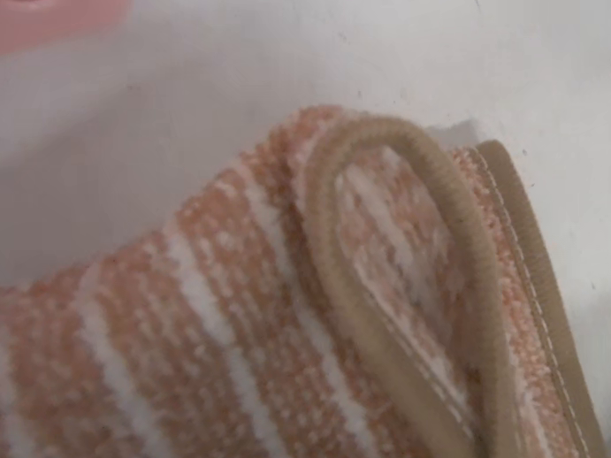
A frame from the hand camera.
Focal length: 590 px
Q1. For point (415, 4) and point (103, 300), how much farther from the camera is the first? [cm]
A1. 4.4

Q2. What's the z-distance of point (604, 121) from the camera? [cm]
A2. 14.9

Q3. is the camera less than 8 centimeters away from point (599, 377)
True or false?
A3. False

